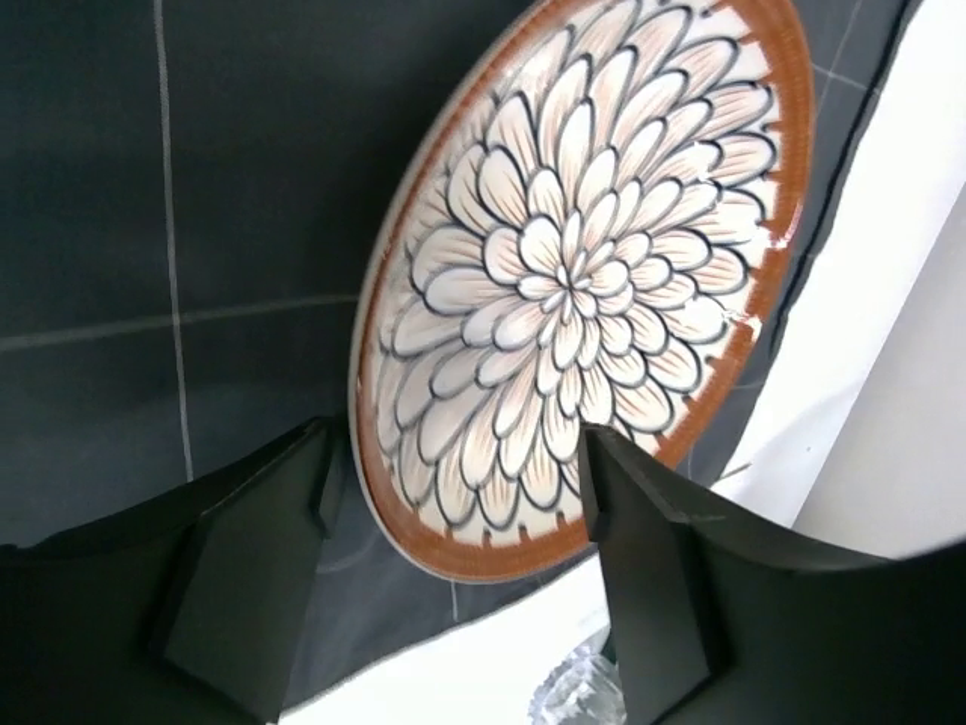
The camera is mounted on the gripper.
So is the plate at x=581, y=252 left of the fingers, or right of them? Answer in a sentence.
To center on the plate at x=581, y=252, the arm must translate right.

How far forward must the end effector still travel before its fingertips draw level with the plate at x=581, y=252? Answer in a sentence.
Ignoring sideways offset, the plate at x=581, y=252 is ahead of the fingertips along the tool axis by 8.1 cm.

